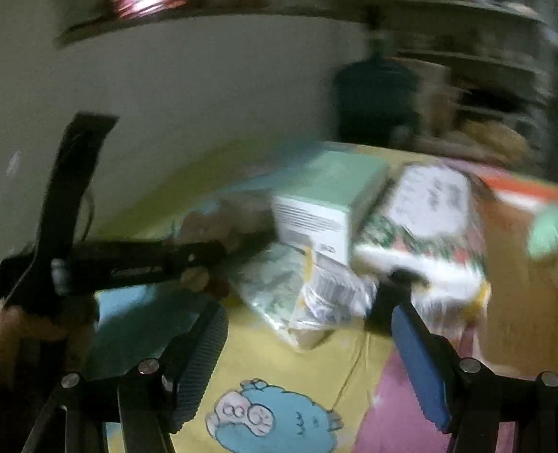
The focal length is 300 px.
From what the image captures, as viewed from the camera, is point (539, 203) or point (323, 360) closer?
point (323, 360)

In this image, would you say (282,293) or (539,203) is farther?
(539,203)

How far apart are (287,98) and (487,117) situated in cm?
152.6

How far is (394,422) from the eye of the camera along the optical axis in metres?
0.126

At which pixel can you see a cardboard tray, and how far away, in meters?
(510, 285), 0.173 meters

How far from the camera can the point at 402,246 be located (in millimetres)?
160

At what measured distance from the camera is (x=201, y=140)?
19.58 inches

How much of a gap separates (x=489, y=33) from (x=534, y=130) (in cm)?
71.0

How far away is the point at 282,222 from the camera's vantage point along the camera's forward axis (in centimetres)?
22.6

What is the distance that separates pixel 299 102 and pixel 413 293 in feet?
2.334

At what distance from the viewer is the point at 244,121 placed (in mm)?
586

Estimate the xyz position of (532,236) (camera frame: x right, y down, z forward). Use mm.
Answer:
(213, 8, 182)

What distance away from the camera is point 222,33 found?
0.464m

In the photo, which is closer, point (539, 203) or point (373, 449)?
point (373, 449)

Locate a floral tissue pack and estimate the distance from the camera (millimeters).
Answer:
(424, 218), 174 millimeters

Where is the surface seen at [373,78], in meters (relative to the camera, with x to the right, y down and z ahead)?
(0.295, -0.486, 0.838)

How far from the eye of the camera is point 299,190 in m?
0.215

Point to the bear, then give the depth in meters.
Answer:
(197,280), 0.228 meters

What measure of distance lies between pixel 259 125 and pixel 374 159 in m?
0.443

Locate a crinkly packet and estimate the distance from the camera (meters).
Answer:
(333, 294), 0.152 meters

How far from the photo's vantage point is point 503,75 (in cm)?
135.6
